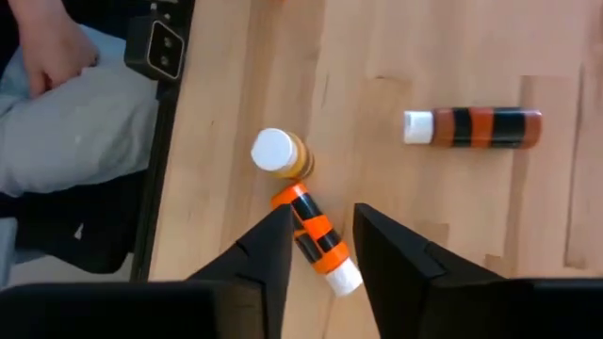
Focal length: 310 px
1. If the photo were rotated 90 degrees clockwise, which would be further left: the white-capped yellow bottle at 281,155 or the orange striped bottle at 321,244? Format: JSON
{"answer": "the orange striped bottle"}
2. When a scanner sweeps this picture from top to bottom, does it reach the orange striped bottle at 321,244 earlier than the white-capped yellow bottle at 281,155? Format: JSON
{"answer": "no"}
